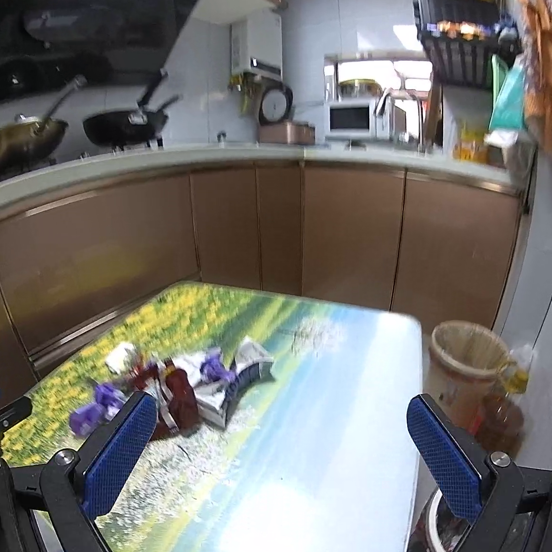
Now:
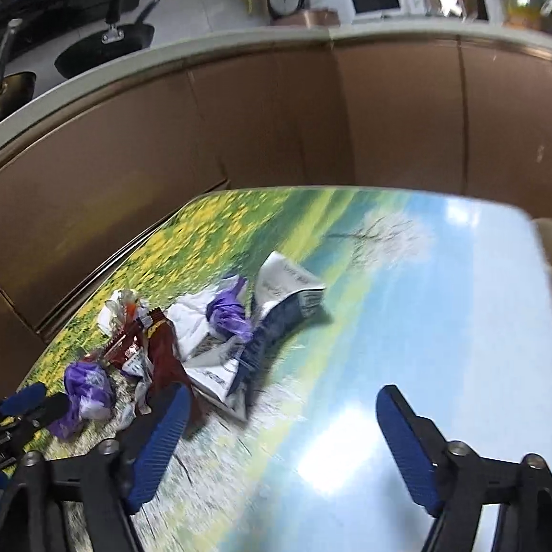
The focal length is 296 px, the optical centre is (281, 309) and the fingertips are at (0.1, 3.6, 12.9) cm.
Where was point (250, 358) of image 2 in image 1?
[230, 393]
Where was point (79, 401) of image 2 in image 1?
[105, 410]
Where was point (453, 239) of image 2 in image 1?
[359, 339]
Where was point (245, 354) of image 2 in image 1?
[228, 390]
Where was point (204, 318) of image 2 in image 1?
[197, 369]
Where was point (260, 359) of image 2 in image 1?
[235, 394]
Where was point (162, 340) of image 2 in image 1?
[178, 376]
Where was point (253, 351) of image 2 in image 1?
[232, 389]
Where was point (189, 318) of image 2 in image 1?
[189, 368]
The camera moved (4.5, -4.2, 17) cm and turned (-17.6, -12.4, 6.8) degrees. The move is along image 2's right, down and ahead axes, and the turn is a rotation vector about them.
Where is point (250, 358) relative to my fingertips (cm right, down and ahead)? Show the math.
Same point in image 1: (230, 393)
Lens distortion: too large to triangulate
Depth ≈ 21.2 cm
Right of the camera = (x - centre x) * depth / focal length = (250 - 281) * 21.2 / 296 = -2.2 cm
Down from the camera = (y - centre y) * depth / focal length = (358 - 309) * 21.2 / 296 = 3.5 cm
From the fingertips = (right, down, depth) - fingertips = (-2.2, 3.5, 21.2) - (0.1, 3.6, 12.9) = (-2.3, -0.1, 8.3) cm
Between the fingers? no
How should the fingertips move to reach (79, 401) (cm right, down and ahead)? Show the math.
Same point in image 1: (105, 410)
Lens distortion: too large to triangulate
Depth ≈ 21.5 cm
Right of the camera ≈ -18.6 cm
Down from the camera ≈ 8.5 cm
From the fingertips = (right, down, depth) - fingertips = (-18.6, 8.5, 21.5) - (0.1, 3.6, 12.9) = (-18.7, 4.9, 8.6) cm
Between the fingers? no
